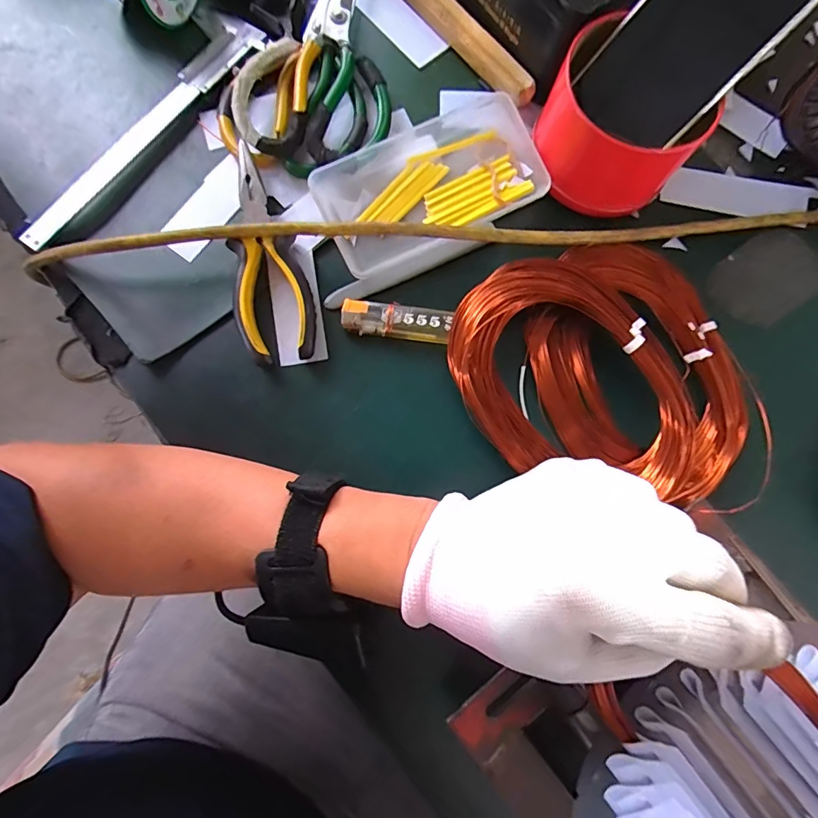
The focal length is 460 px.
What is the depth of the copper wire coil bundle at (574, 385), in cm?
30.5
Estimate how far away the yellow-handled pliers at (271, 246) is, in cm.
31.7
